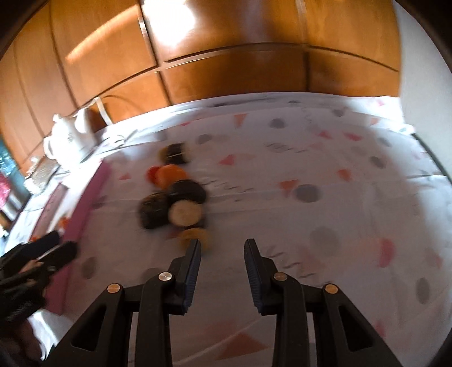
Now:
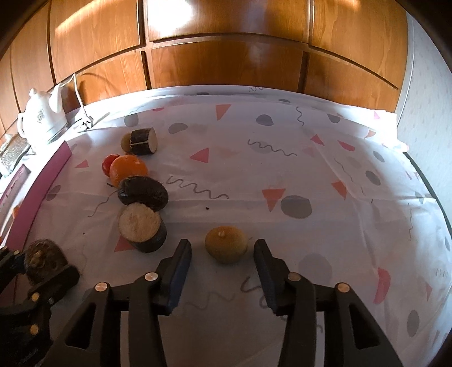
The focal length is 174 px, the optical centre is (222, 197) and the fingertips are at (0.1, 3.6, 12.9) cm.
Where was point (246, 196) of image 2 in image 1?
[267, 188]
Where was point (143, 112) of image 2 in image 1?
[172, 127]
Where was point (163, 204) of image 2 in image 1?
[203, 200]
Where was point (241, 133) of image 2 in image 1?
[258, 138]
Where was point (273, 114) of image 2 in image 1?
[284, 116]
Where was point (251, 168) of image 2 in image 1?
[269, 166]
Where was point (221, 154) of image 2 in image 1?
[244, 157]
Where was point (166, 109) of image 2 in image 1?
[192, 123]
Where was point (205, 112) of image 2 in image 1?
[225, 123]
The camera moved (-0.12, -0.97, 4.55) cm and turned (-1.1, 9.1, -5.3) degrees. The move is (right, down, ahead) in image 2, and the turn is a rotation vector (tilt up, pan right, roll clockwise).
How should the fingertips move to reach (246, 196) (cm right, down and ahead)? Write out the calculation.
In image 1: (267, 188)
Lens distortion: small
Without the rotation = (267, 188) rotated by (1.1, -9.1, 5.3) degrees = (239, 188)
Shift in y = 188 - 196 = -8 px, too small to triangulate
Depth by eye: about 16.1 cm
Right of the camera = (x - centre x) * depth / focal length = (246 - 222) * 16.1 / 174 = 2.2 cm
Down from the camera = (y - centre y) * depth / focal length = (196 - 197) * 16.1 / 174 = -0.1 cm
From the fingertips = (right, down, depth) - fingertips = (2.2, -0.1, 16.1) - (0.1, 3.6, 12.9) = (2.1, -3.7, 3.2) cm
Between the fingers? no
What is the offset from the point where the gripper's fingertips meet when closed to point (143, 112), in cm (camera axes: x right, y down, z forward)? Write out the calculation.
In image 1: (172, 127)
Lens distortion: too large to triangulate
Depth by eye: about 25.6 cm
Right of the camera: about -13.7 cm
Down from the camera: about -14.8 cm
From the fingertips = (right, down, depth) - fingertips = (-13.7, -14.8, 25.6) - (0.1, 3.6, 12.9) = (-13.8, -18.4, 12.7) cm
Between the fingers? no
